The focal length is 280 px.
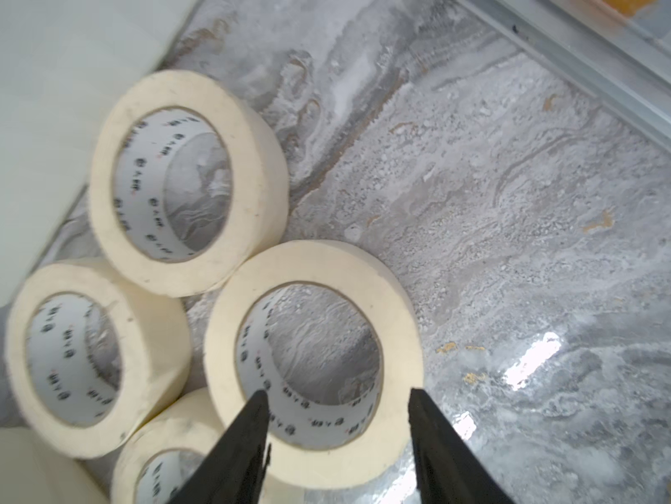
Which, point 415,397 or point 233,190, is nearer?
point 415,397

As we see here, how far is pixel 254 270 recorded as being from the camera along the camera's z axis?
0.15 m

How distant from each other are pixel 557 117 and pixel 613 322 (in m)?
0.10

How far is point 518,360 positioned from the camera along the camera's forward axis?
0.15 meters

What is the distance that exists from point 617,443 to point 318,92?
243mm

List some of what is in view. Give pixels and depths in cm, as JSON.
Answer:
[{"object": "roll", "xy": [313, 266], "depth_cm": 13.8}]

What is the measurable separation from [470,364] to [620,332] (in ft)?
0.24

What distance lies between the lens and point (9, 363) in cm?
19.5

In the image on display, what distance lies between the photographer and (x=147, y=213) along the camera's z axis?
185 millimetres

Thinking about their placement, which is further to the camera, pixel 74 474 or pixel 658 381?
pixel 74 474

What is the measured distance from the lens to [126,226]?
0.551ft

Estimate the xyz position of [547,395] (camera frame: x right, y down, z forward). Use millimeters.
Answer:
(114, 72, 150)

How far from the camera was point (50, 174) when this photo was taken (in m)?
0.23

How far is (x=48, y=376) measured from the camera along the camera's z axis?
0.20 m

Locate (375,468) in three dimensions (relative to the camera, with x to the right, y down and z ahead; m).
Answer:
(0.019, 0.096, 0.136)

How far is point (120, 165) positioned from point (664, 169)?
290 mm

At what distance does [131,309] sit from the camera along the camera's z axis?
0.17m
